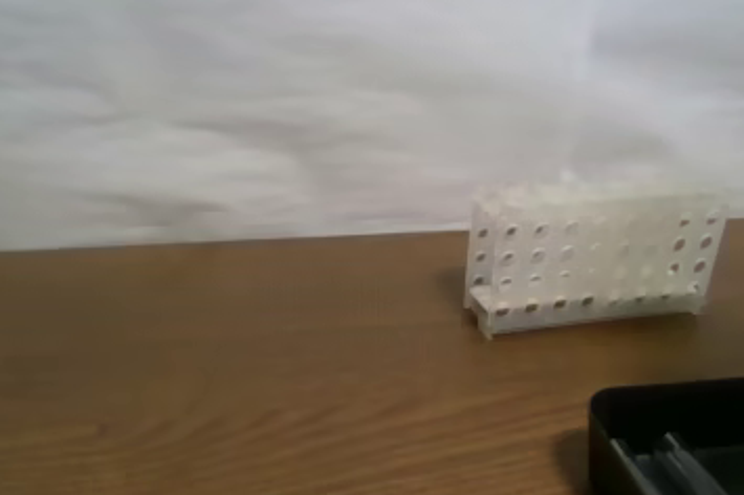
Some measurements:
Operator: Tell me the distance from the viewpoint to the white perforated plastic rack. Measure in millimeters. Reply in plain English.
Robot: The white perforated plastic rack sits 473 millimeters from the camera.
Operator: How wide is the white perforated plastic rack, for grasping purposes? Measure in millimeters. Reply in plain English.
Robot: To fit around the white perforated plastic rack, the fingers should spread 98 millimeters.
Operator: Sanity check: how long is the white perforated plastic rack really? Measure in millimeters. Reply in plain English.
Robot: The object referred to as the white perforated plastic rack is roughly 182 millimeters long.
